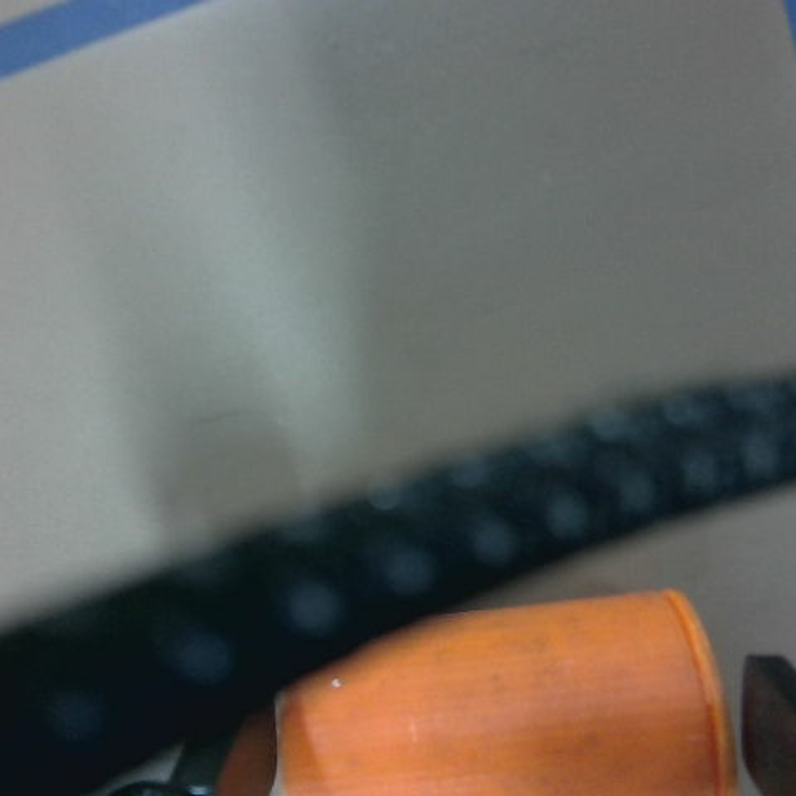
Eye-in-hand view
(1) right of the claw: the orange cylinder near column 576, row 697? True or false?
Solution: True
